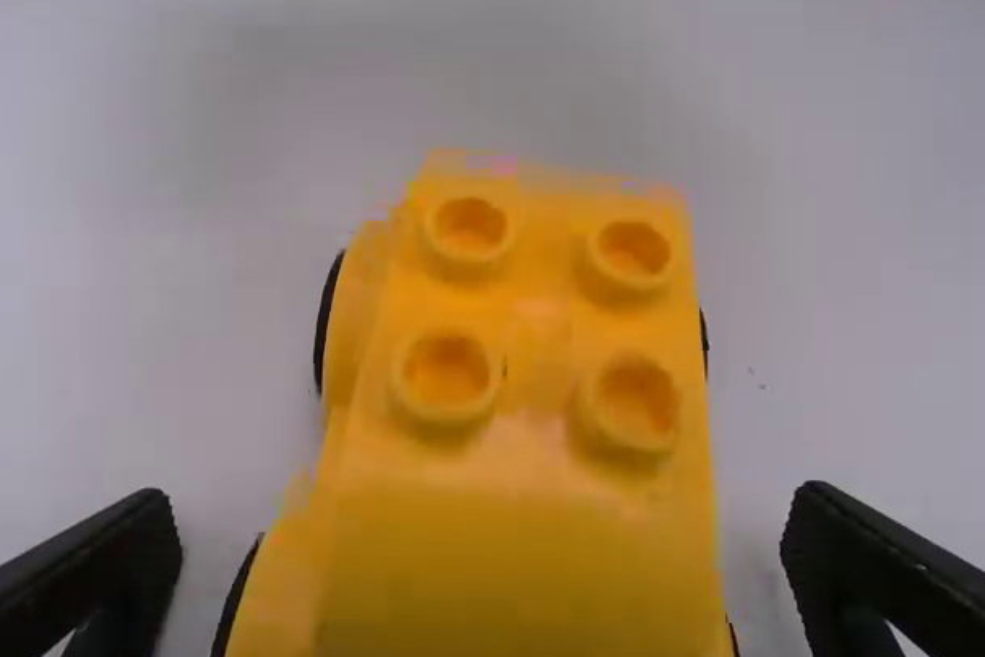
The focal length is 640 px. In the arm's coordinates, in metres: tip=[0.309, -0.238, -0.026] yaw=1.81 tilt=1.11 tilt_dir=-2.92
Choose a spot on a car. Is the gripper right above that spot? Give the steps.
Car: at (531, 545)
Going straight down, the gripper lands at: (482, 521)
Error right in the picture ~ 0.004 m
Error up in the picture ~ -0.013 m
Picture right, in the arm's axes = (cos(yaw), sin(yaw)) = (cos(1.81), sin(1.81)) = (-0.237, 0.972)
Picture up, in the arm's axes = (-sin(yaw), cos(yaw)) = (-0.972, -0.237)
Move = error right * picture right + error up * picture up = 0.004 * (-0.237, 0.972) + (-0.013) * (-0.972, -0.237) = (0.012, 0.007) m
Goal = tip + move = (0.309, -0.238) + (0.012, 0.007) = (0.321, -0.231) m
Length of the move = sqrt(0.012**2 + 0.007**2) = 0.014 m
Lined up (within 0.02 m)? 0.014 < 0.02, so yes
